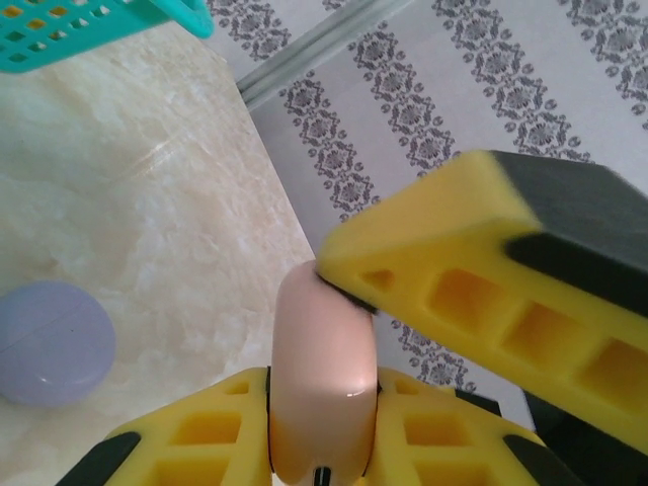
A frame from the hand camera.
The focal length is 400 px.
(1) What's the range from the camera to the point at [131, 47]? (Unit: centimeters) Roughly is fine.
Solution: That's 36 cm.
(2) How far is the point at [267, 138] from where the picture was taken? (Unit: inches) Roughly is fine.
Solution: Depth: 26 in.
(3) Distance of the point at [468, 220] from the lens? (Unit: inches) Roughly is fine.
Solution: Maybe 2 in.
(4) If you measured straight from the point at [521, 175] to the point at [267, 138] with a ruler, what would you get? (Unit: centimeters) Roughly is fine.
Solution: roughly 64 cm
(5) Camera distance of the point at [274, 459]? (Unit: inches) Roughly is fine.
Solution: Its depth is about 3 in.
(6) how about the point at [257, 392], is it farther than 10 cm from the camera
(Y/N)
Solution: N
